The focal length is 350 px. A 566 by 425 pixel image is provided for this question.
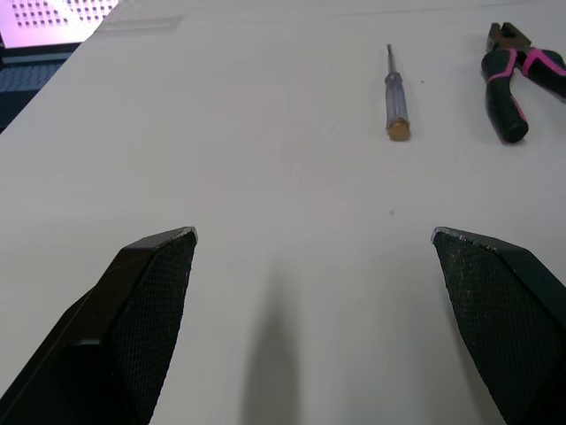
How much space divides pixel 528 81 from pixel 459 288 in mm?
240

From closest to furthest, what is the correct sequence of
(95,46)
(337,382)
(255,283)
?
(337,382) < (255,283) < (95,46)

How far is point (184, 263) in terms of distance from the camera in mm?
93

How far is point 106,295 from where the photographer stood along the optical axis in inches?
2.45

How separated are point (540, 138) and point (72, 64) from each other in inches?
15.96

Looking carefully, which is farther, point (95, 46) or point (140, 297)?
point (95, 46)

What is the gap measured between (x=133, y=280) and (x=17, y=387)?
0.074 feet

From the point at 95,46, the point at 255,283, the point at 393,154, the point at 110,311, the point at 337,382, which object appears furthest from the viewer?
the point at 95,46

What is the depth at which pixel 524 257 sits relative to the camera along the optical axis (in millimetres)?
71

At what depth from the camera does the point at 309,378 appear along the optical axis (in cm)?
12.8

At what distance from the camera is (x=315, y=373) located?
129mm

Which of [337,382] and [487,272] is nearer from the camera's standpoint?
[487,272]

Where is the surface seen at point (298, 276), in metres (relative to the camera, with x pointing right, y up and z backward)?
(0.006, -0.029, -0.155)

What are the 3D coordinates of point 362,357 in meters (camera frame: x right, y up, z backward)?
(0.029, -0.054, -0.129)

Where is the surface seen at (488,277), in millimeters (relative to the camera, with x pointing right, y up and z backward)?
(45, -15, -76)

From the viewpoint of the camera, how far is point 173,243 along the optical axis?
85 mm

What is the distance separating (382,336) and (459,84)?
0.685ft

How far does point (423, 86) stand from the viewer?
254 mm

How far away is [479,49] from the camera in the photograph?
0.949 feet

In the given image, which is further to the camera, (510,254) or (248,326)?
(248,326)

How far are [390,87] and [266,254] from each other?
16.0 cm

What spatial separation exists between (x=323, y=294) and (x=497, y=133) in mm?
158

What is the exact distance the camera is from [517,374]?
0.065m
